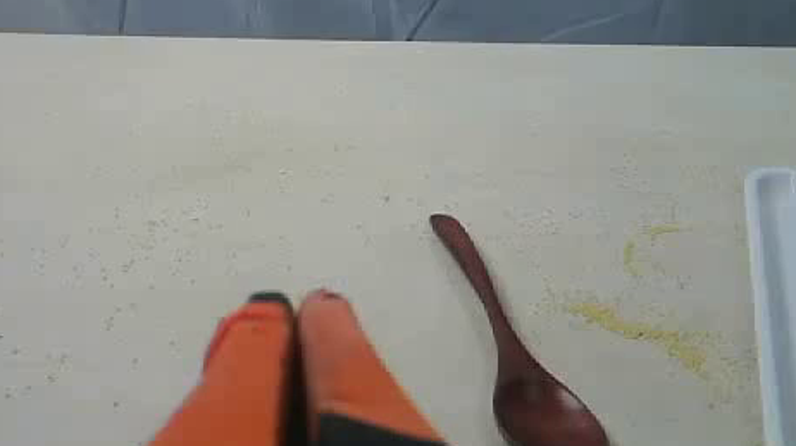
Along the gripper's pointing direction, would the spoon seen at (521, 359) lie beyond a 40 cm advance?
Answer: no
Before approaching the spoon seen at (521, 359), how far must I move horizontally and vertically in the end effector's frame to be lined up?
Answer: right 9.7 cm, down 15.0 cm
